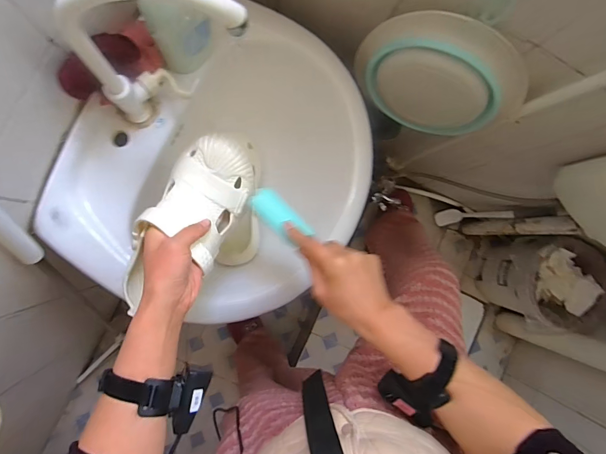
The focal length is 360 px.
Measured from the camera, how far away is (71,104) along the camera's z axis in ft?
1.676

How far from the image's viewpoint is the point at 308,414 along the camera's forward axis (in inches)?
16.08

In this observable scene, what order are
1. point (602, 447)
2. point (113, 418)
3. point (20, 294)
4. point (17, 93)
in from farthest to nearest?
point (602, 447) > point (20, 294) > point (17, 93) > point (113, 418)

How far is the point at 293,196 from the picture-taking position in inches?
27.00

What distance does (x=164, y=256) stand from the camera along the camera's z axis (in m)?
0.402

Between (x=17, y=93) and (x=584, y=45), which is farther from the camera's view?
(x=584, y=45)

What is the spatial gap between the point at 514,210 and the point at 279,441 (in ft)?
2.922

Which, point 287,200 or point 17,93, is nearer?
point 17,93

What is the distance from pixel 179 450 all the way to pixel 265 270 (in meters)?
0.941

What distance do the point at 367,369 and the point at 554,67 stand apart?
1.758ft

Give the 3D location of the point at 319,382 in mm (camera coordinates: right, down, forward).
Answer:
(22, 198, 462)

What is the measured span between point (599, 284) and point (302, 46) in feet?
3.315

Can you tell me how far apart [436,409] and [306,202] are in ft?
1.279

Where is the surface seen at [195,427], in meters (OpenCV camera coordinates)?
(-0.360, 0.670, 1.223)

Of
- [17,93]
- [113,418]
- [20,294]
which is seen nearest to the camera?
[113,418]

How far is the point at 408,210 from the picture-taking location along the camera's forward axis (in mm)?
1140

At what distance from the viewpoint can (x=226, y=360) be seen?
4.086ft

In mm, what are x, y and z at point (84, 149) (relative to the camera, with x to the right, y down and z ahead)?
(-325, -115, 547)

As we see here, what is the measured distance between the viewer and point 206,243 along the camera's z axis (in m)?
0.465

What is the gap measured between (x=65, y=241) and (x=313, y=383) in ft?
1.367

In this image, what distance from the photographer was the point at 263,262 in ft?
2.076

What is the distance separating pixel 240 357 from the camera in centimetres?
107.3

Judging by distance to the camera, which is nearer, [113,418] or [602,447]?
[113,418]
